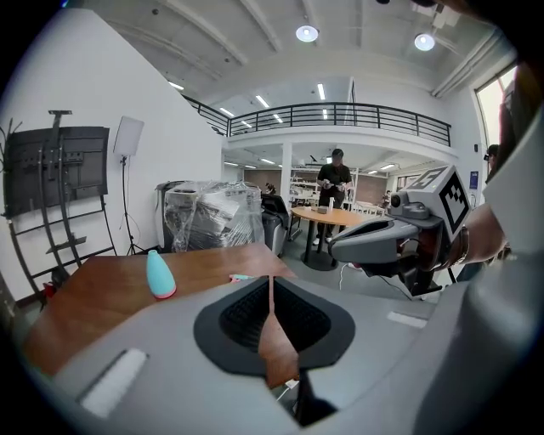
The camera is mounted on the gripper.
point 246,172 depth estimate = 587 cm
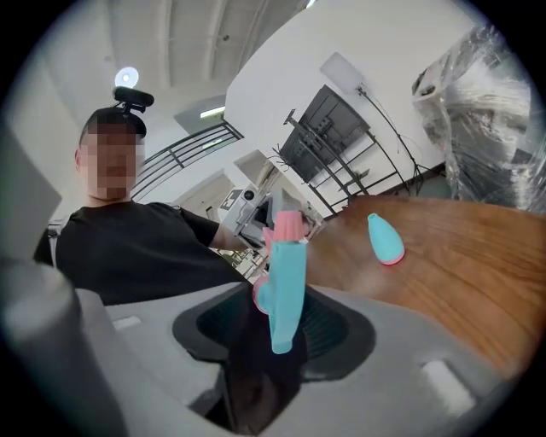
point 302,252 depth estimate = 7 cm
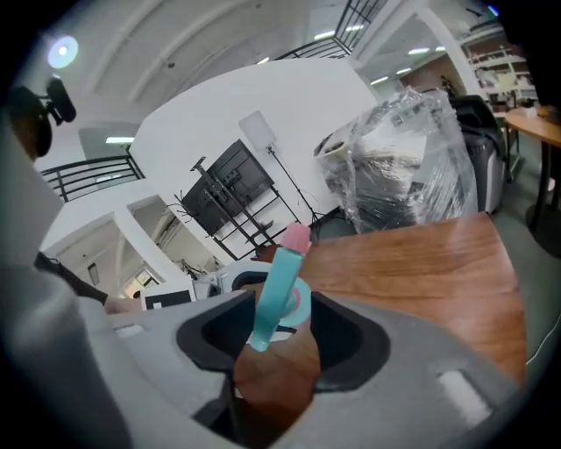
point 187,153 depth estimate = 152 cm
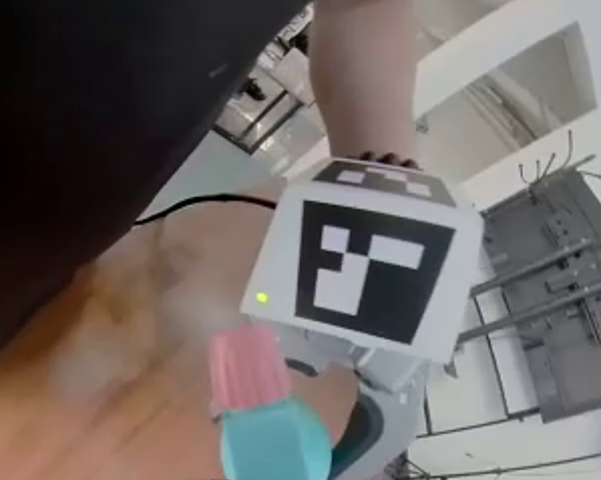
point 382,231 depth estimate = 10 cm
